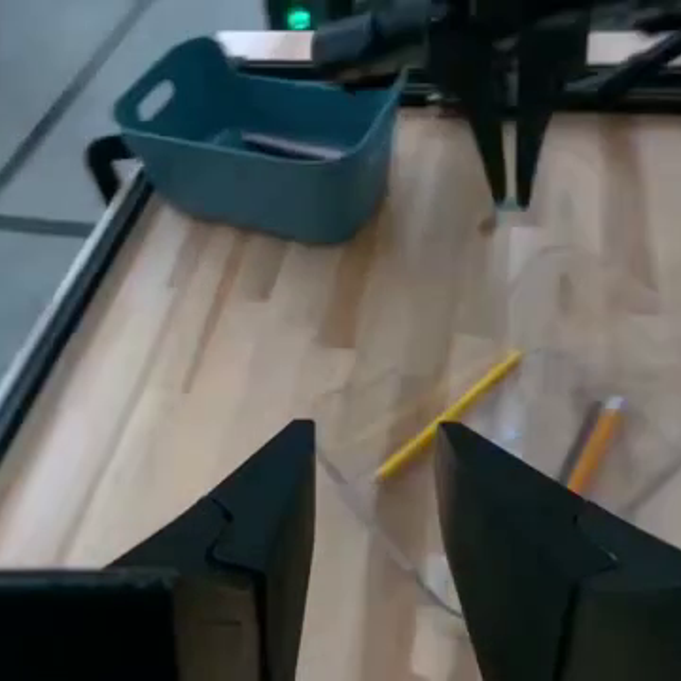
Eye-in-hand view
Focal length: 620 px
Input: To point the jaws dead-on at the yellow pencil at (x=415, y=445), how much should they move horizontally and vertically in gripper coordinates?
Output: Shift 5.7 centimetres right and 18.6 centimetres down.
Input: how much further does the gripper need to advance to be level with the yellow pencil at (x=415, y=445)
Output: Around 33.7 centimetres to go.
